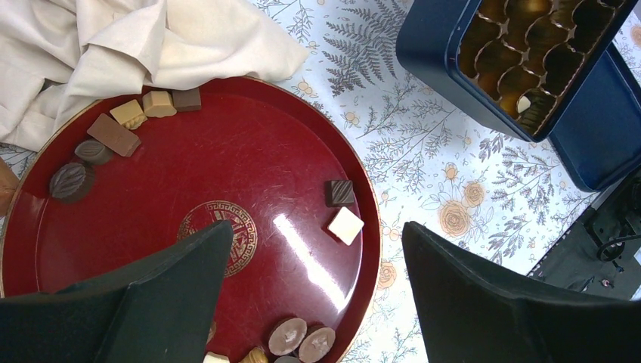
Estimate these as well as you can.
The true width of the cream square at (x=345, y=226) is 0.03 meters.
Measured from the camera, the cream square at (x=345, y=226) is 0.31 meters away.
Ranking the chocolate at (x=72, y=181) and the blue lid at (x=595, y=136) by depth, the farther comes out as the blue lid.
